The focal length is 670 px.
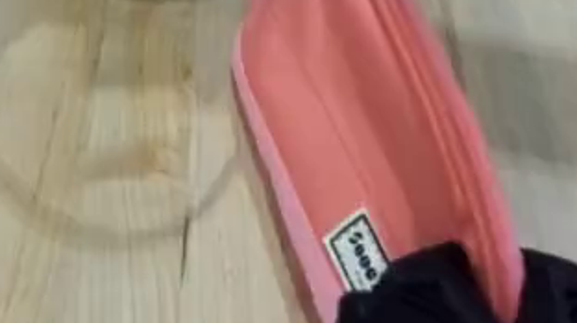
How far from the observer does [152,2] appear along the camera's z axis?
36.4 cm

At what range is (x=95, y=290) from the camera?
275 mm

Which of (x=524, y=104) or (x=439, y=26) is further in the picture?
(x=439, y=26)

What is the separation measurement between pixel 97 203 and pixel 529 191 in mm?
196

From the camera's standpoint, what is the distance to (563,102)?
0.338m

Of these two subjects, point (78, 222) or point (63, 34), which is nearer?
point (78, 222)

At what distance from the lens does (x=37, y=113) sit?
0.323 m

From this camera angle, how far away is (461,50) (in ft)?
1.161

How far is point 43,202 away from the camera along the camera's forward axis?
0.976ft

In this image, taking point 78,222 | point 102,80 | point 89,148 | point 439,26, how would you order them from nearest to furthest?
point 78,222
point 89,148
point 102,80
point 439,26

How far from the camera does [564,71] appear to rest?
0.349 m

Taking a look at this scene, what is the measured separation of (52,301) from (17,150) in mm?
77

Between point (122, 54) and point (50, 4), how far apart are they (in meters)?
0.052

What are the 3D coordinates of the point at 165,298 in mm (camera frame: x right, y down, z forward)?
(-50, 56, 275)

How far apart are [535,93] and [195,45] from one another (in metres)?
0.174

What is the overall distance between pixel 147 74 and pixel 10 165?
77mm

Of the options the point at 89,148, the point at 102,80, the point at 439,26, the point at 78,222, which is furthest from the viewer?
the point at 439,26

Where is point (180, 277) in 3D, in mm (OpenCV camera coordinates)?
(-45, 49, 279)

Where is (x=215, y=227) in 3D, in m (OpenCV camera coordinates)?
(-0.031, 0.029, 0.293)

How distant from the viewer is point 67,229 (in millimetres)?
290

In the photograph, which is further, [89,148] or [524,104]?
[524,104]

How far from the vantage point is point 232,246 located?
0.288 meters

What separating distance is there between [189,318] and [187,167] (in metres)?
0.072
